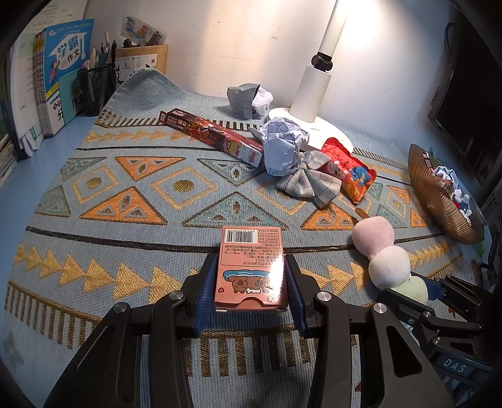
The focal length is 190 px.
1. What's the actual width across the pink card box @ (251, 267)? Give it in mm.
approx. 40 mm
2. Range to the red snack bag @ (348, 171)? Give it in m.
approx. 0.211 m
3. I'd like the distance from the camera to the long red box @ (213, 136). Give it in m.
approx. 0.217 m
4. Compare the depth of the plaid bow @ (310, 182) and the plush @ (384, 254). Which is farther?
the plaid bow
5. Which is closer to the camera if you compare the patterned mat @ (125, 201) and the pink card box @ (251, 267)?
the pink card box
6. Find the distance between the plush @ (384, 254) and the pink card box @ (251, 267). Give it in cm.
approx. 11.9 cm
